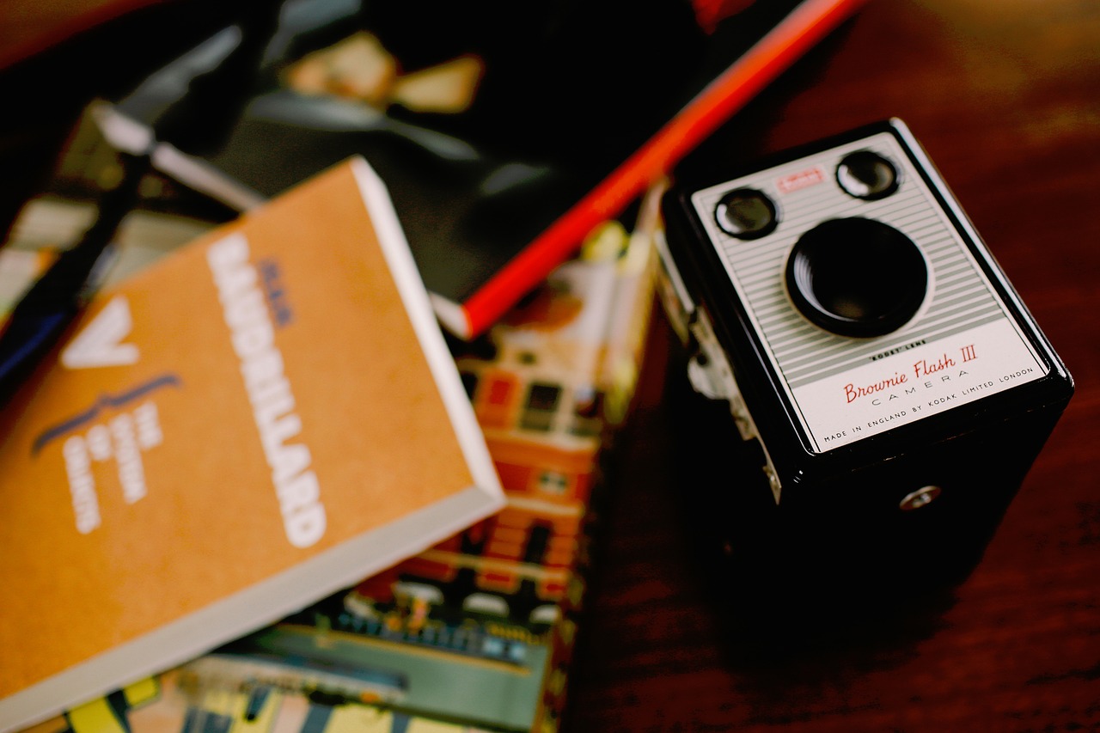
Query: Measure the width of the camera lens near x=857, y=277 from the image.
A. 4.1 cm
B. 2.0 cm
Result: A
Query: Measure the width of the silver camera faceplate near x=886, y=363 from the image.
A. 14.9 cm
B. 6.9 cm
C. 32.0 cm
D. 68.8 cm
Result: B
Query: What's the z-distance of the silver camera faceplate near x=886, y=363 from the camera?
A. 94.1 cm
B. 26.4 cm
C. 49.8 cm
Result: B
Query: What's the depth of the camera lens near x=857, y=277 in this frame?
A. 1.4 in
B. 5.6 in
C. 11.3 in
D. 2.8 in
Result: C
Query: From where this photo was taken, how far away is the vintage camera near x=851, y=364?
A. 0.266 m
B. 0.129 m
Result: A
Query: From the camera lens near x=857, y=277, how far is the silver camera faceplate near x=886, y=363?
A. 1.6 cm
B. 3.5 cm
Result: B
